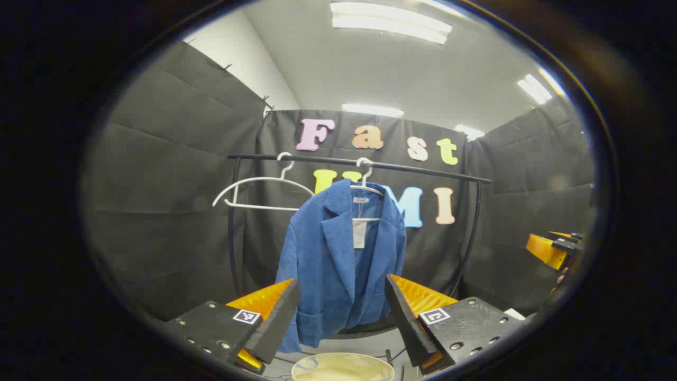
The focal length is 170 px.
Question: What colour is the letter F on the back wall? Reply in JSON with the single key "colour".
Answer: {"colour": "pink"}

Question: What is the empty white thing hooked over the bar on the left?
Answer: A clothes hanger

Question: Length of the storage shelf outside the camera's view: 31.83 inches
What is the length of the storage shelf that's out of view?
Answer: The storage shelf is 31.83 inches long.

Question: By how much does the camera's distance to point 274,272 exceed its distance to the black rail located at 412,168? Answer in a sentence.
Answer: Relative to the black rail located at 412,168, point 274,272 is further back by 54.6 centimeters.

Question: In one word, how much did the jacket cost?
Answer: Unknown

